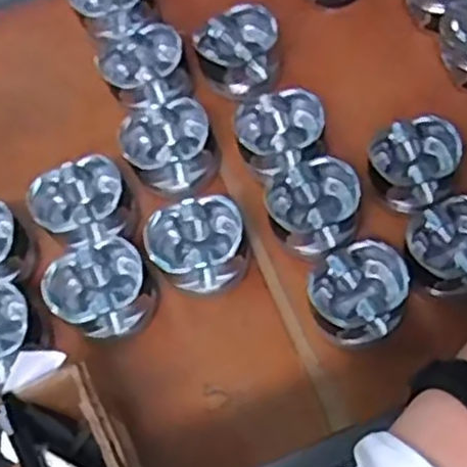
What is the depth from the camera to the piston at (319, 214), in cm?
68.5
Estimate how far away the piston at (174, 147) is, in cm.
71.6
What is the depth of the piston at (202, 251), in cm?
66.7
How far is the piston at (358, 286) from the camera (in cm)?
64.6
